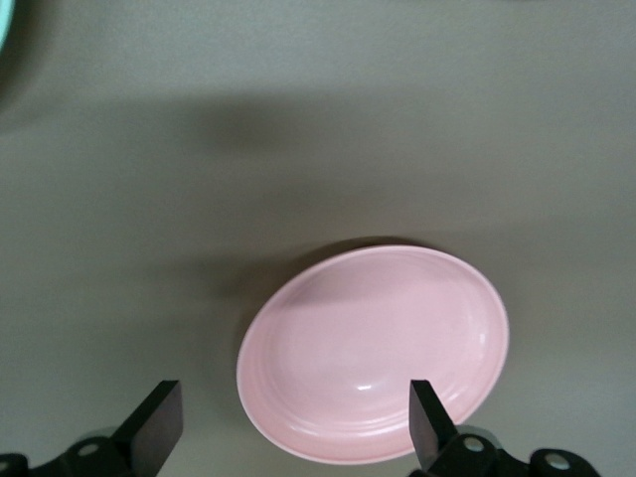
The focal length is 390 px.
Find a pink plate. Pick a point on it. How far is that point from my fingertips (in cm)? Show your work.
Where the fingertips would meet: pixel (296, 388), depth: about 16.4 cm
Pink plate: pixel (376, 318), depth: about 28.3 cm
Ahead = object depth - fingertip depth = 28.3 - 16.4 = 11.9 cm
Right of the fingertips: about 5.1 cm
Down from the fingertips: about -0.7 cm
Distance = sqrt(ahead^2 + right^2 + down^2) = sqrt(11.9^2 + 5.1^2 + (-0.7)^2) = 13.0 cm
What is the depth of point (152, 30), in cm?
19.3
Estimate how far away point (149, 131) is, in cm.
21.2
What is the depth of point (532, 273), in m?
0.292
